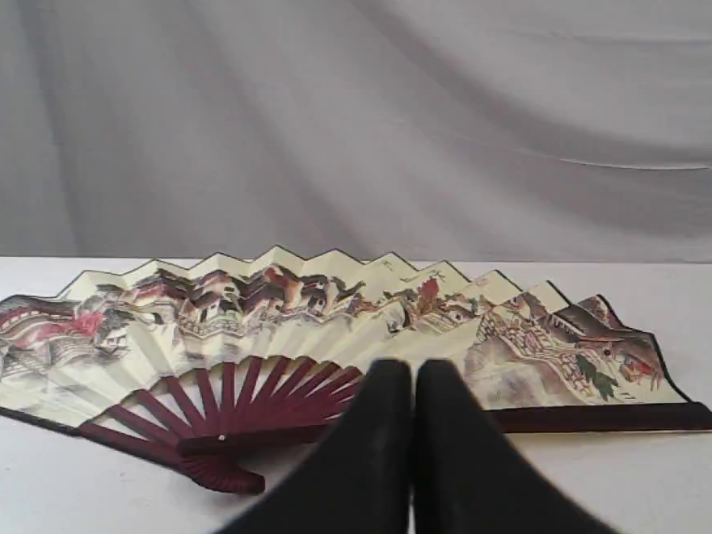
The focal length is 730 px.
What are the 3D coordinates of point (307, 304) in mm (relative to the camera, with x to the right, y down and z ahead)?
(-40, 31, 614)

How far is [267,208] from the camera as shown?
4.981 ft

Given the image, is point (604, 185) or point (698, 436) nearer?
point (698, 436)

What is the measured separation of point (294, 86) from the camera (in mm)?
1414

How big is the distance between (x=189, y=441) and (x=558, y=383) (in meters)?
0.237

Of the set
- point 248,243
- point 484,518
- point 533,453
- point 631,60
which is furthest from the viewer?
point 248,243

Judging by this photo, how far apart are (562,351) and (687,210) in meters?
1.124

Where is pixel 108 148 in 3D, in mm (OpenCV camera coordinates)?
(-485, -235, 1473)

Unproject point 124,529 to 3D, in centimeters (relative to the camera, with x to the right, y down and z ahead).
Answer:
(-12.2, 13.9, 40.7)

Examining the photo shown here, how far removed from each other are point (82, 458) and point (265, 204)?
1082 millimetres

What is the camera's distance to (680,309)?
1.965 feet

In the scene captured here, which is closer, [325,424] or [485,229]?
[325,424]

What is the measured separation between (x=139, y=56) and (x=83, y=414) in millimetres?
1044

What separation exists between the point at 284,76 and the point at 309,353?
97.4 centimetres

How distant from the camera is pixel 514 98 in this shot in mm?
1399

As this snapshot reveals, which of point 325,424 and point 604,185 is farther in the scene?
point 604,185

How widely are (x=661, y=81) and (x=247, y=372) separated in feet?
3.813

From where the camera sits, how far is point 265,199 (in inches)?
59.46

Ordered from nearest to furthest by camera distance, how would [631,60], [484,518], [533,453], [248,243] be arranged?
[484,518] → [533,453] → [631,60] → [248,243]

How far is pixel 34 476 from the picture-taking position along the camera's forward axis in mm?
450

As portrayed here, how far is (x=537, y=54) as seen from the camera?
1362 mm

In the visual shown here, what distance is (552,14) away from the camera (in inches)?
52.30

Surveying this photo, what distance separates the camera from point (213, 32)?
1371 mm
